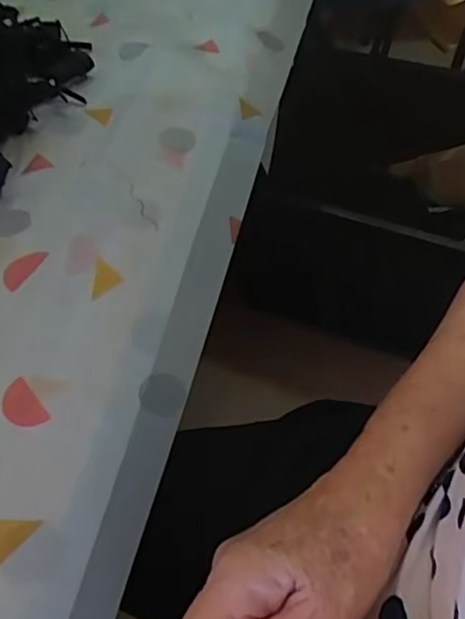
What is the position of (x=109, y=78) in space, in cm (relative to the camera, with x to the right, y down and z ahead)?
(-11.7, -22.0, 56.8)

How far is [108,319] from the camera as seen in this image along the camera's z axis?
40.4 cm

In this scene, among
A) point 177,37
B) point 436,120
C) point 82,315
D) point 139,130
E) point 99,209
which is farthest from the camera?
point 436,120

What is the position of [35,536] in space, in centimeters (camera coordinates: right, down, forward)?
(-10.1, 11.7, 32.3)

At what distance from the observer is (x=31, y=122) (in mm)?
540

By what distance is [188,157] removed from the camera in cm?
49.5

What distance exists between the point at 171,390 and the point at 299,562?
0.16 metres

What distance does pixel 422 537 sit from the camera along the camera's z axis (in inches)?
10.94

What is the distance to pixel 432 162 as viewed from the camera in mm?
1046

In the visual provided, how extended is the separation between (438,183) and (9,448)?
0.89m

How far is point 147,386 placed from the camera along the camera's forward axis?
380 mm

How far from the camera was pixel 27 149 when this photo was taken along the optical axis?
517 millimetres

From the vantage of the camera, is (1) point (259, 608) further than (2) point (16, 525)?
No

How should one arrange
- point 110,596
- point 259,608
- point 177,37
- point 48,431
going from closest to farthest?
1. point 259,608
2. point 110,596
3. point 48,431
4. point 177,37

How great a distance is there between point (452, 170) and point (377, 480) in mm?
870

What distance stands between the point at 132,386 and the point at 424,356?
0.18 m

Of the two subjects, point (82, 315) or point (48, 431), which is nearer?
point (48, 431)

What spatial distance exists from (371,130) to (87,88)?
70.2 centimetres

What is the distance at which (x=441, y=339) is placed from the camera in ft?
1.05

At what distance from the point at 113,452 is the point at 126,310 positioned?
0.324ft

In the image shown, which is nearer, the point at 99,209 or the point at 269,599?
the point at 269,599

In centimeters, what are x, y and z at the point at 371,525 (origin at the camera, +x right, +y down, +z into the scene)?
(6.0, 9.3, 26.1)

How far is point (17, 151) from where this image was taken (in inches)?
20.32
